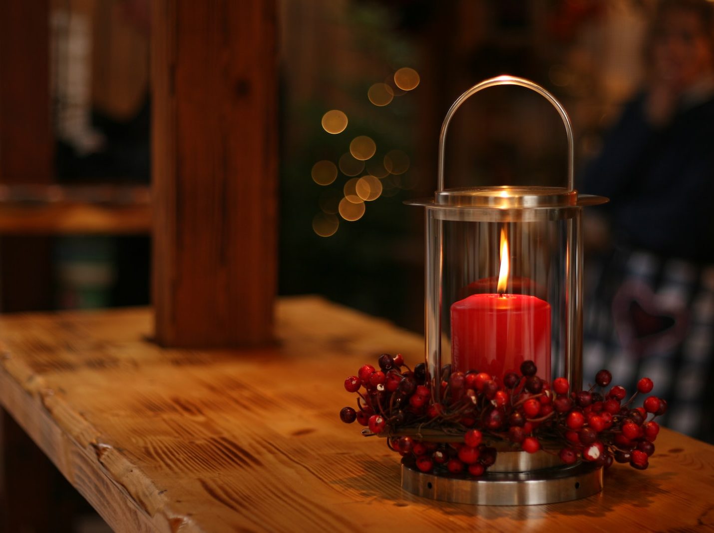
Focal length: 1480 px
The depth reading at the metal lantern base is 1.048 m.
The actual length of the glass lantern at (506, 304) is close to 0.309 m.
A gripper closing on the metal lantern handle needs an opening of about 0.094 m.
